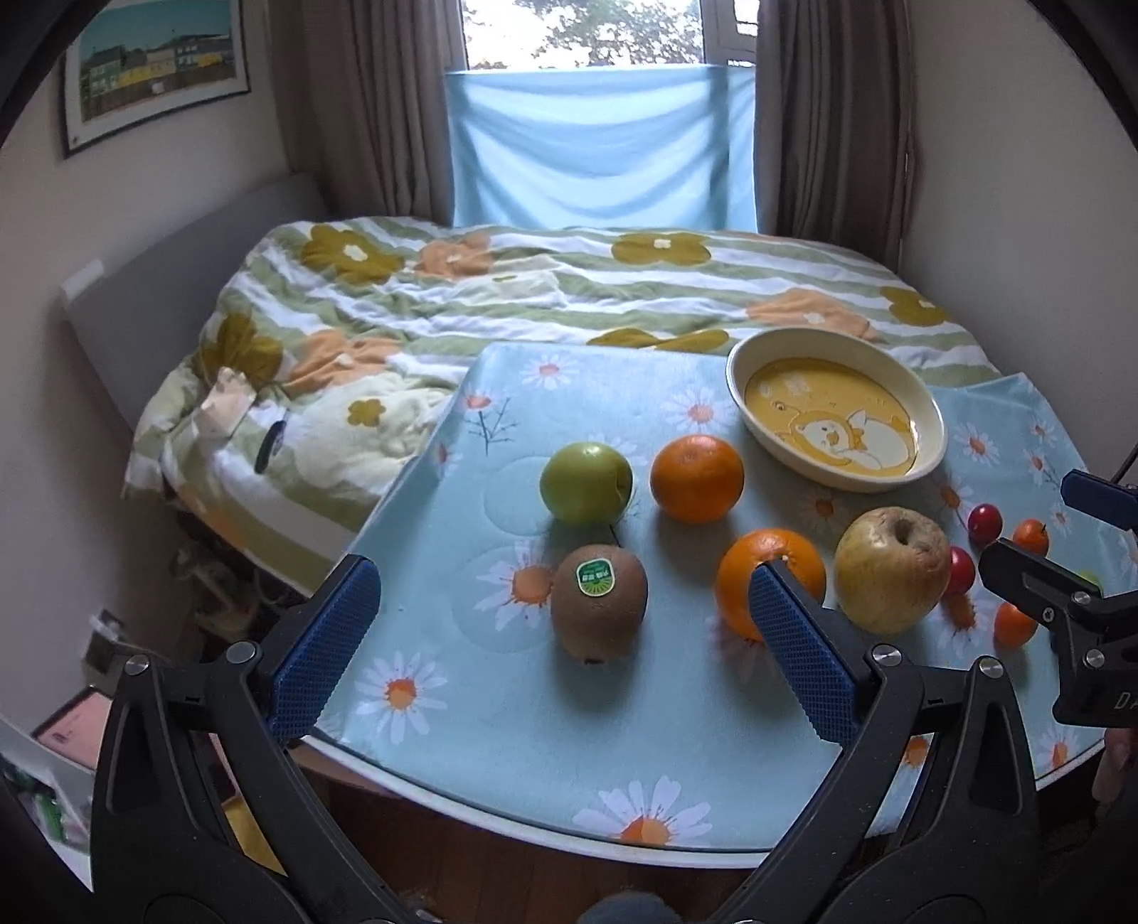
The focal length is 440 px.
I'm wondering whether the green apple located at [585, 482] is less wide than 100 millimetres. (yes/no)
Yes.

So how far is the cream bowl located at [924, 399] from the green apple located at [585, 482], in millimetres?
~305 millimetres.

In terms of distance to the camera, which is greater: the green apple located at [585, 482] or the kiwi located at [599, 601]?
The green apple.

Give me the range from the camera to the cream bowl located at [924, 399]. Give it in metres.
~0.283 metres.

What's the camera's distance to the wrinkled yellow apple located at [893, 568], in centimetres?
~16.0 centimetres.

